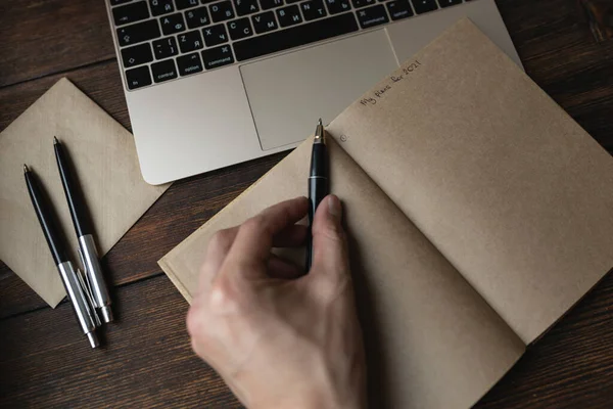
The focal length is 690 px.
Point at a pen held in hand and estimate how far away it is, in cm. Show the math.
Pixel: (316, 184)
Opposite edges: (308, 270), (320, 119)
Size in pixels = sqrt((320 - 308)^2 + (270 - 119)^2) = 151 px
Real size: about 10.0 cm
Depth = focal length * real size / size in pixels = 690 * 10.0 / 151 = 45.7 cm
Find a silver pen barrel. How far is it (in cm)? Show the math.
Pixel: (95, 276)
Opposite edges: (83, 235), (107, 322)
Size in pixels = sqrt((107 - 83)^2 + (322 - 235)^2) = 90 px
Real size: about 6.3 cm
Depth = focal length * real size / size in pixels = 690 * 6.3 / 90 = 48.3 cm
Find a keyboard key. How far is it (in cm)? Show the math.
Pixel: (294, 37)
Opposite edges: (234, 52), (355, 20)
Size in pixels = sqrt((355 - 234)^2 + (52 - 20)^2) = 125 px
Real size: about 9.2 cm
Depth = focal length * real size / size in pixels = 690 * 9.2 / 125 = 50.8 cm
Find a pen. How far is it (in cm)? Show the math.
Pixel: (84, 233)
Opposite edges: (55, 137), (108, 321)
Size in pixels = sqrt((108 - 55)^2 + (321 - 137)^2) = 191 px
Real size: about 13.3 cm
Depth = focal length * real size / size in pixels = 690 * 13.3 / 191 = 48.0 cm
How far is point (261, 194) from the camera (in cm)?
46.6
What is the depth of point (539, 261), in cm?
44.3
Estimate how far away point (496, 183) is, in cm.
45.7
